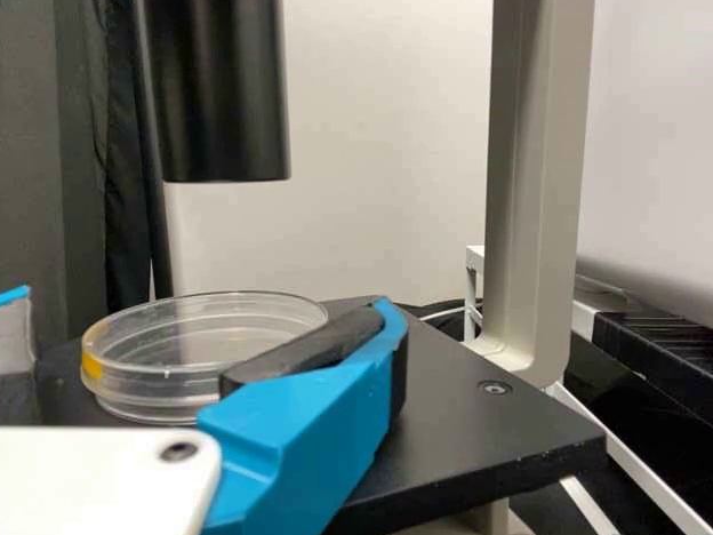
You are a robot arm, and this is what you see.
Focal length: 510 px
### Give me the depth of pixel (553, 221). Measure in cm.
21.5 cm or so.

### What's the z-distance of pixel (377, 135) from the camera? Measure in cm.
That's 90.6 cm.

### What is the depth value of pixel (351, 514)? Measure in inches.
I'd say 5.0 in.

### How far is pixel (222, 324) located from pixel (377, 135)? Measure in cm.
It comes to 73.9 cm.

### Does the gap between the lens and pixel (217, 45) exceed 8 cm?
Yes.

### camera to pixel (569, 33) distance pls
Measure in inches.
Estimated at 8.0 in.

